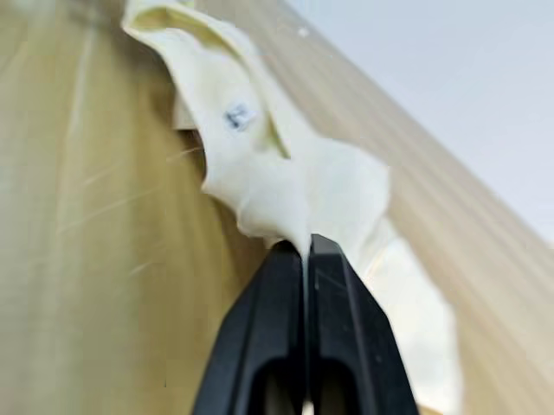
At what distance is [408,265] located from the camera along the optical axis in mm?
203

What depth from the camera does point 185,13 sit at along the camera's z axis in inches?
7.55

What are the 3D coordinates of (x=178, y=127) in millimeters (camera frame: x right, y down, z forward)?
(-78, -73, 202)

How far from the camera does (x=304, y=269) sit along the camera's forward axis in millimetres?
70

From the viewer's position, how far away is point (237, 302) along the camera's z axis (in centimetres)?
6.5

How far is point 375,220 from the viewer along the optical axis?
0.616 ft

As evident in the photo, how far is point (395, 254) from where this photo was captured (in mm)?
199

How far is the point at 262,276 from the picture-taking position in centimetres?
6.8

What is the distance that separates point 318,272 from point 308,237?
0.016m

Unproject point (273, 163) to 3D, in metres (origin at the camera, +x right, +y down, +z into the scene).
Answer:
(-0.005, -0.035, 0.155)

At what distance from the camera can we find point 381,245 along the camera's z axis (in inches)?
7.56

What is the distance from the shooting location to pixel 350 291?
0.064 metres

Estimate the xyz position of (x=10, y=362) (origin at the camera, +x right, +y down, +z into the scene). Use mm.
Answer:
(-95, 49, 89)

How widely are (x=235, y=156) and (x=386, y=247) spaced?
126mm
